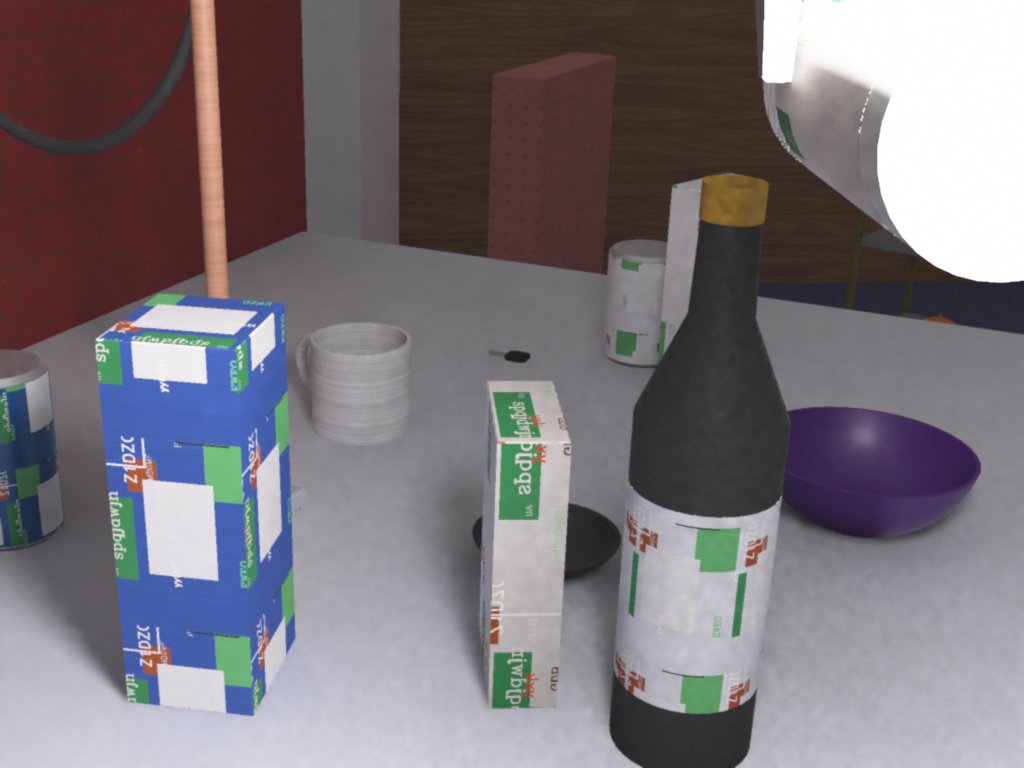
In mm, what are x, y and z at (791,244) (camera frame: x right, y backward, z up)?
(1049, -4662, 524)

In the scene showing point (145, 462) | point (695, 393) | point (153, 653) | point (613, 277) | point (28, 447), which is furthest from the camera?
point (613, 277)

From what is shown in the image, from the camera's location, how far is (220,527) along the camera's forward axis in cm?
63.1

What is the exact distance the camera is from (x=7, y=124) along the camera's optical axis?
85.3cm

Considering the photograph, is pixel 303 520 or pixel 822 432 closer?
pixel 303 520

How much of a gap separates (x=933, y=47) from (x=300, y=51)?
54.32 inches

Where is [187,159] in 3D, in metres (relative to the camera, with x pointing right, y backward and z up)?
(-0.360, -1.378, 0.249)

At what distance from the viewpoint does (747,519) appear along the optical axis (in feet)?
1.923

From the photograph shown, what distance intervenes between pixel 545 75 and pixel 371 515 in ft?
7.146

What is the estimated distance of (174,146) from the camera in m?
1.352

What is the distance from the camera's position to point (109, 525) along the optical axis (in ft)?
2.842

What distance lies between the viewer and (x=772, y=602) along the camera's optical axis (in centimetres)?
80.2

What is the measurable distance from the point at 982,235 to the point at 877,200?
0.081ft

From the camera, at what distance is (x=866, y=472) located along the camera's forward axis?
3.158ft

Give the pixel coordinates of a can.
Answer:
(634, 302)

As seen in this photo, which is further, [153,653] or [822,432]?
[822,432]

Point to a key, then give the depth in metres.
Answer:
[512, 355], 1.208 metres

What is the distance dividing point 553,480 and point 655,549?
0.223ft

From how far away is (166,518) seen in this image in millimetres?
634
